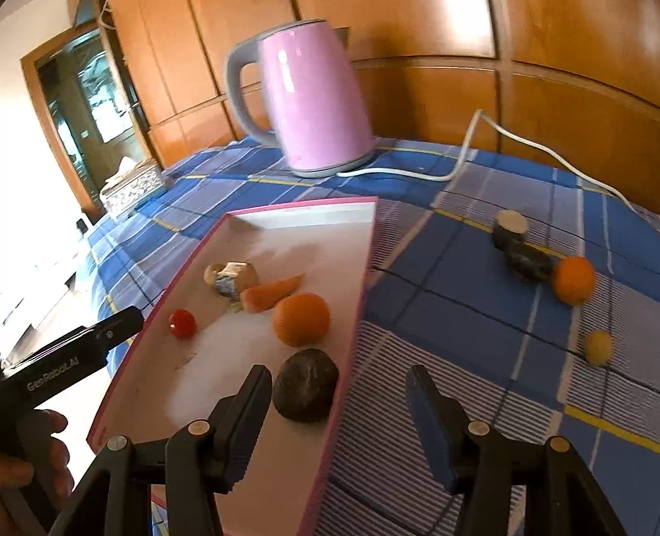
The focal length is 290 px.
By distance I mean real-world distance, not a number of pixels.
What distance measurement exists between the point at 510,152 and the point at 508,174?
92 millimetres

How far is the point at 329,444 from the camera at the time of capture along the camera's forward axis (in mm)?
129

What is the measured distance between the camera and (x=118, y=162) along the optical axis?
320.9 cm

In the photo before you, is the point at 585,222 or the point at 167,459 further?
the point at 585,222

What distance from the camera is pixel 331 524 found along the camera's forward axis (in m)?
0.11

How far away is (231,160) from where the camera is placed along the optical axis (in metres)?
0.66

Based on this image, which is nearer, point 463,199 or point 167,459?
point 167,459

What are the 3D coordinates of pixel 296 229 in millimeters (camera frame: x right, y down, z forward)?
(-37, -43, 323)

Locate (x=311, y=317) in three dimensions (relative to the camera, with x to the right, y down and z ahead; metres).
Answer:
(-0.012, 0.031, 0.184)

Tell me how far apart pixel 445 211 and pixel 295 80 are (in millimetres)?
263

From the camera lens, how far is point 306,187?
0.41 m

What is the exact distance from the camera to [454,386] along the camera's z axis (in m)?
0.16

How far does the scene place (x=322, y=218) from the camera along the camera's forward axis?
1.031ft

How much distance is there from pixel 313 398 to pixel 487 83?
48.2 centimetres

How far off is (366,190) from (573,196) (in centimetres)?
28.2

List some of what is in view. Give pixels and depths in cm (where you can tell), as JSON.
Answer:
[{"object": "carrot", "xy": [273, 293], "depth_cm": 23.8}, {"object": "small yellow fruit", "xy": [597, 348]}, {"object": "pink kettle", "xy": [313, 101], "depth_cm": 35.7}, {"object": "orange", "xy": [299, 319], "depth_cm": 18.3}, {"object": "small red tomato", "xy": [181, 324], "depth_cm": 22.9}, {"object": "dark round fruit", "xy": [306, 390], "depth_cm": 15.4}]

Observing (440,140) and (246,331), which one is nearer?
(246,331)

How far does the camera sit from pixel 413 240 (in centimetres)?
27.2
